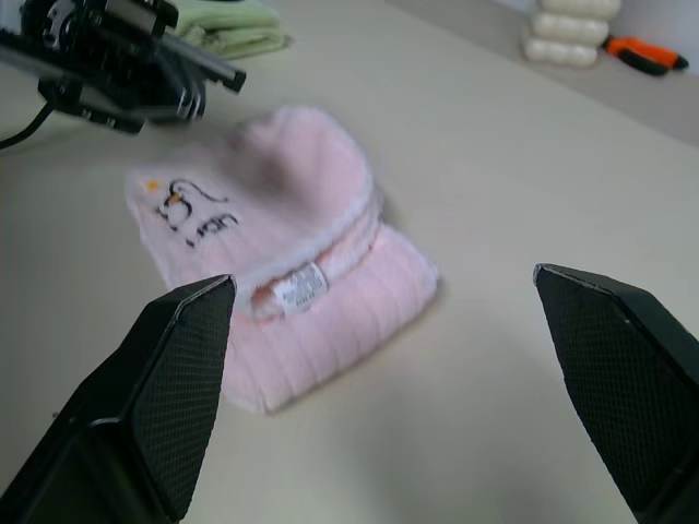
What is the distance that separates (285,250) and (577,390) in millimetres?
176

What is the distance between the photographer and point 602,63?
0.547 meters

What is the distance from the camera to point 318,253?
0.238 metres

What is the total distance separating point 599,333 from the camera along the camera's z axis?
0.249 ft

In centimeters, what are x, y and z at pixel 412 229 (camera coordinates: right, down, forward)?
(4.5, -2.1, 28.9)

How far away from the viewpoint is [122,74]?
6.97 inches

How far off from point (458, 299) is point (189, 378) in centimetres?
19.8

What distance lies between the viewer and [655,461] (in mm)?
63

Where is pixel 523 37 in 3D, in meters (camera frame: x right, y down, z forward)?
(0.228, -0.284, 0.546)

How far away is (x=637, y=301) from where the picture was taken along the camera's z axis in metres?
0.072

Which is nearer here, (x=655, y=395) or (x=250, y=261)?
(x=655, y=395)

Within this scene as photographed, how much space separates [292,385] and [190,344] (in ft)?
0.456

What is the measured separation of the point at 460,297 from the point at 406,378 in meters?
0.064

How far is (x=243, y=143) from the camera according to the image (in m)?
0.295

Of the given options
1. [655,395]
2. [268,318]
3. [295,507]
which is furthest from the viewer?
[268,318]

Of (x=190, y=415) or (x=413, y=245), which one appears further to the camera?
(x=413, y=245)

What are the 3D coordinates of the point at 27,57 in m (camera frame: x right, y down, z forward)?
(-0.121, -0.078, 0.164)

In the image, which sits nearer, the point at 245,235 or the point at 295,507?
the point at 295,507

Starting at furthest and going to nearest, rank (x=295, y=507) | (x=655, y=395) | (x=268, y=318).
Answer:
1. (x=268, y=318)
2. (x=295, y=507)
3. (x=655, y=395)

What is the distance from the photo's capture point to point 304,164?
0.280 m

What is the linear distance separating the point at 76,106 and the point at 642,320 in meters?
0.210

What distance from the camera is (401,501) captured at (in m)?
0.171

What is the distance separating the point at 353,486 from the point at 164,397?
5.43 inches
